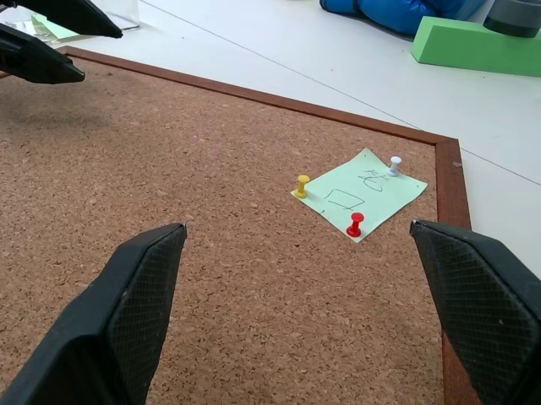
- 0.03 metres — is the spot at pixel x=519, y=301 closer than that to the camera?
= No.
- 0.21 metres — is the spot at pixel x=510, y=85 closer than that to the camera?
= No.
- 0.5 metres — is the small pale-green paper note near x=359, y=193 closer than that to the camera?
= Yes.
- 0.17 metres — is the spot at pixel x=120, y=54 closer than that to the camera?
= No.
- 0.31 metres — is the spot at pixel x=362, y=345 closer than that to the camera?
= Yes.
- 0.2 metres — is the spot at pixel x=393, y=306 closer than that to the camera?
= Yes.
